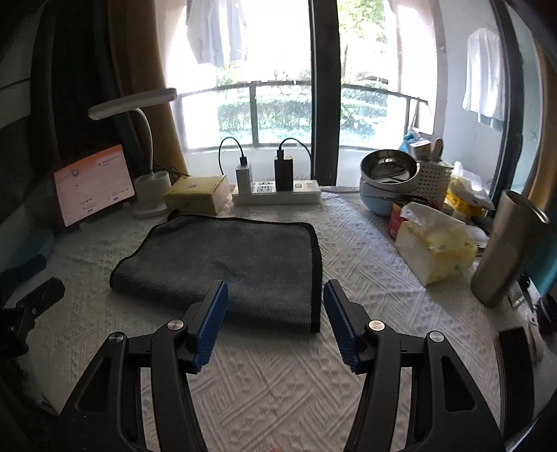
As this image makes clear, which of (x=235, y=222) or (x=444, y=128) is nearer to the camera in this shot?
(x=235, y=222)

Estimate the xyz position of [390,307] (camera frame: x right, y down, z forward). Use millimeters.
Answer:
(138, 97, 220)

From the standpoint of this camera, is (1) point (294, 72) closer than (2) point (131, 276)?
No

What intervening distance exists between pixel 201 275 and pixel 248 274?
62 mm

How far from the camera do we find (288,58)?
1.521 ft

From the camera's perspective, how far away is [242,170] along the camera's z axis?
1.364 ft

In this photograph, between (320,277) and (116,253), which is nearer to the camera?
(320,277)

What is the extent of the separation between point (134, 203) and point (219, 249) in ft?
1.14

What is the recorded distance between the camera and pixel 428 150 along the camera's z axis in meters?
0.34

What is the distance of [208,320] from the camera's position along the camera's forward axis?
0.08m

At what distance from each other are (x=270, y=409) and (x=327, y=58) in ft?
2.26

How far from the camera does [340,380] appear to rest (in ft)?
0.51

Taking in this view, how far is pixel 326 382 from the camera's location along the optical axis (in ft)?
0.51

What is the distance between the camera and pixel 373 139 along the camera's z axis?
71.41 inches

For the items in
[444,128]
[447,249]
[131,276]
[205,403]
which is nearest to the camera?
[205,403]

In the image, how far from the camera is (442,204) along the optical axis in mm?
367

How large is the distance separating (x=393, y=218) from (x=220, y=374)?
329 mm

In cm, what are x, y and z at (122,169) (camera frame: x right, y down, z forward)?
(-41.4, -15.4, 45.4)

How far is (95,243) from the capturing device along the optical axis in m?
0.34

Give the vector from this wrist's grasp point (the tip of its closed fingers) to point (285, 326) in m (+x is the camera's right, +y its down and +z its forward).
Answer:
(0.009, 0.066, 0.074)

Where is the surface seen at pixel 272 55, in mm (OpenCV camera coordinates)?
(-10, -487, 462)

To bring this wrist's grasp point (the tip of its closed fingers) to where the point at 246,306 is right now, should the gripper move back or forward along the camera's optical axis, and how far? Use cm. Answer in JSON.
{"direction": "forward", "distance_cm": 8.7}

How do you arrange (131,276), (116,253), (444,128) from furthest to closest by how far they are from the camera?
1. (444,128)
2. (116,253)
3. (131,276)

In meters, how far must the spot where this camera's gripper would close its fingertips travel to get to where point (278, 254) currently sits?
0.18

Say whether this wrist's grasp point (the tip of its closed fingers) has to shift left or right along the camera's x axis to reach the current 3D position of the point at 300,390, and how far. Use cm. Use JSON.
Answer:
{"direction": "right", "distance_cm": 2.2}

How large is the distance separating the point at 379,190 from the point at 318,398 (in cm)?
32.6

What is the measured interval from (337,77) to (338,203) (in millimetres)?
343
